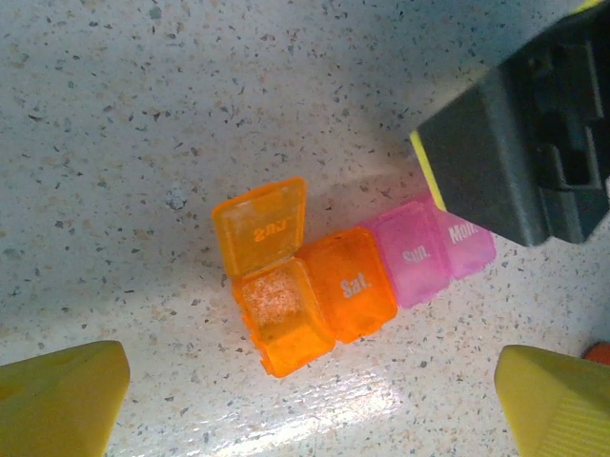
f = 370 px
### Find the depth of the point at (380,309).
148mm

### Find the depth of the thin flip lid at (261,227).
132mm

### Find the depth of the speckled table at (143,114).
139mm

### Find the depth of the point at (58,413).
69mm

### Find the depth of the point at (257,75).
154mm

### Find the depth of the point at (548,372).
73mm

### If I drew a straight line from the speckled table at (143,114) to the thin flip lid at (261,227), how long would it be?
63mm

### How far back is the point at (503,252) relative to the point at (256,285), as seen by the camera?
65mm

